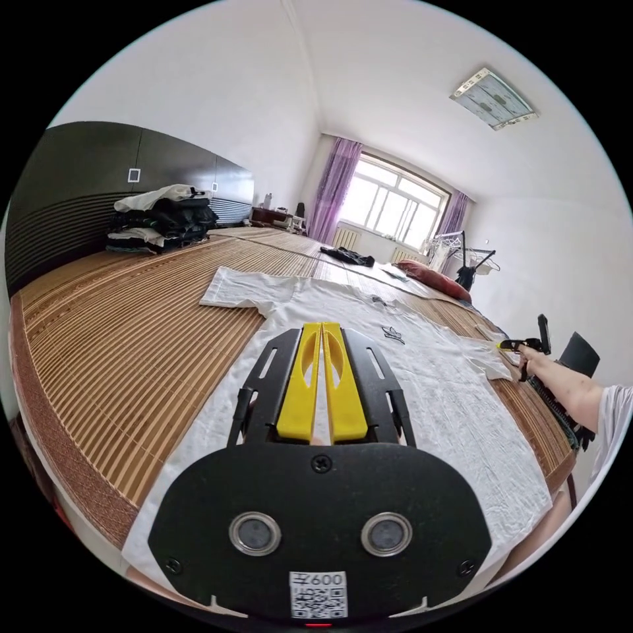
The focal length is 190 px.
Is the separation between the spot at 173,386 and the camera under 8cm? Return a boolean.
false

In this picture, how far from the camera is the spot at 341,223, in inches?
180.6in

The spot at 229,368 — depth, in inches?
10.5in

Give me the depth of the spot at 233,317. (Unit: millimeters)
385mm

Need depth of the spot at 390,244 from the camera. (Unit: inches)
185.1in

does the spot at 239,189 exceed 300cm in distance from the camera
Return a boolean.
false

